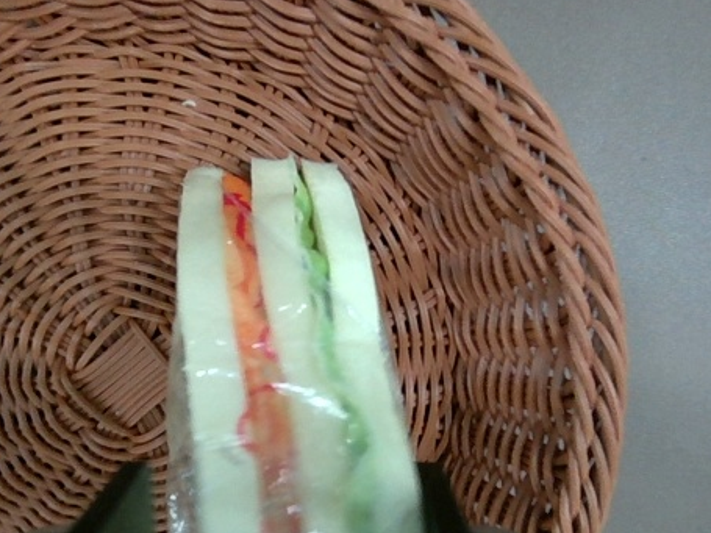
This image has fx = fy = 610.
How far is the sandwich at (288, 424) laterally from where the fingertips are in meters? (Use skip if it's out of view.)
Answer: Estimate: 0.003 m right.
Locate the basket and estimate the distance from the camera (meters). (Use skip if it's out of view.)
Answer: (16, 188), 0.198 m
